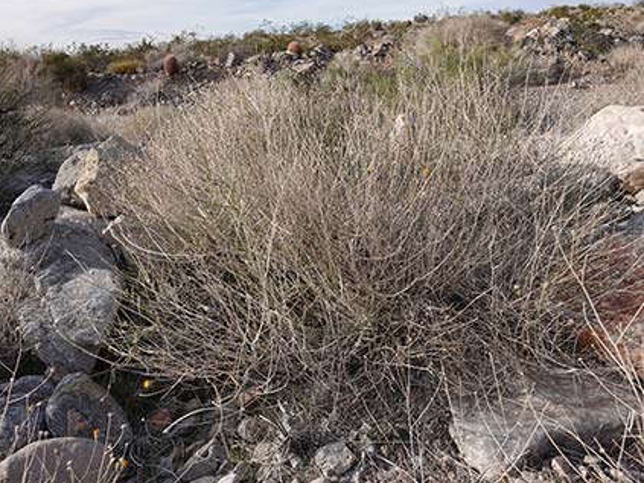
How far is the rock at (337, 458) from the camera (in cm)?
255.5
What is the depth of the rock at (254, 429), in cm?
275.2
